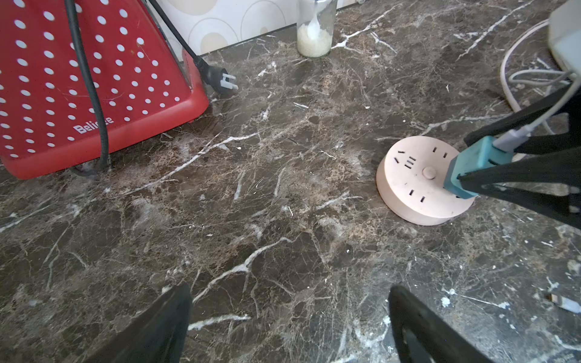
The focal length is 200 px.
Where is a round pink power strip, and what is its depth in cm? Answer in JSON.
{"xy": [412, 169], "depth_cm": 24.1}
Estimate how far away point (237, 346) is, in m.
0.204
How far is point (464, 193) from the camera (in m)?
0.199
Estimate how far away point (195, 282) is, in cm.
23.0
